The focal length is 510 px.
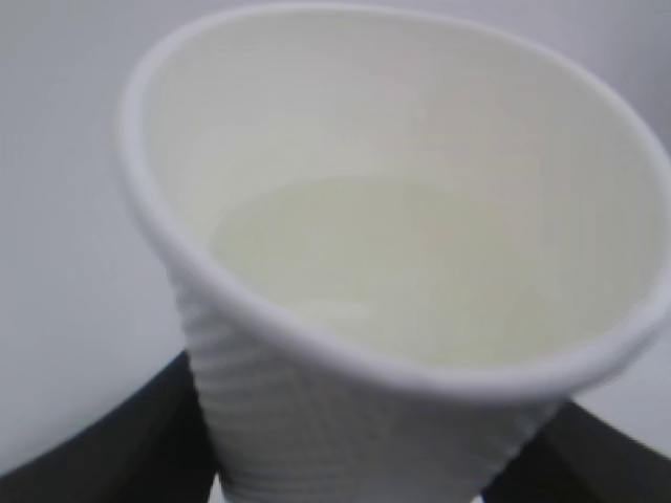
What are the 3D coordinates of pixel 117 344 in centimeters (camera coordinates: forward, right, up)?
(32.6, -13.6, -6.9)

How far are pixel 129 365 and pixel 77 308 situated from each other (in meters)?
0.06

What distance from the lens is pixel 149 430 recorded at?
7.5cm

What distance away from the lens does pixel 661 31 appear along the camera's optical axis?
50.2 centimetres

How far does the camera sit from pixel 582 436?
0.240ft

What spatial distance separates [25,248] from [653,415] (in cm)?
38.1

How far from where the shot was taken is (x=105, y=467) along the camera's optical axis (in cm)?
6.6

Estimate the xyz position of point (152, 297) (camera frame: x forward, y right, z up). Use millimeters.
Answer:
(329, -116, -40)

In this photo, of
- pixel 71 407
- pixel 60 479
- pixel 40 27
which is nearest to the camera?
pixel 60 479

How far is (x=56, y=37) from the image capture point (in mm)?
244

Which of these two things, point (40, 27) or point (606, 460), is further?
point (40, 27)

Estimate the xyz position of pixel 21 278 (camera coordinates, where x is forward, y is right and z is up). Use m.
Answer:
(0.266, -0.160, -0.022)

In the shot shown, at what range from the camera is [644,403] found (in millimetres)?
339

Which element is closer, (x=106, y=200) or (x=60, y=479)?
(x=60, y=479)

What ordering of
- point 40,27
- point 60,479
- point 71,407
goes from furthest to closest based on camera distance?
point 71,407 → point 40,27 → point 60,479

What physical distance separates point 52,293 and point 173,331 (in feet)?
0.30

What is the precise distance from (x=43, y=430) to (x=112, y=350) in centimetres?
5.9

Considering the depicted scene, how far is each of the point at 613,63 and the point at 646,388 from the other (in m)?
0.31

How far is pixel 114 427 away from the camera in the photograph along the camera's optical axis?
75 millimetres

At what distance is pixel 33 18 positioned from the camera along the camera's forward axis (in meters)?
0.24

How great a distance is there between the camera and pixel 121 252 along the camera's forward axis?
0.30m

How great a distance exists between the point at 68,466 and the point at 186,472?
24mm
